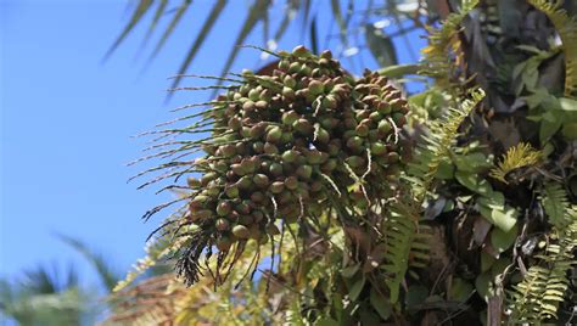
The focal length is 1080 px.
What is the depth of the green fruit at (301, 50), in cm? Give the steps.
Endpoints: (292, 52), (310, 52)
Actual size ≈ 3.5 cm
Size in pixels = 310 - 292 = 18 px
Distance = focal length * actual size / size in pixels = 1080 * 3.5 / 18 = 210.0 cm
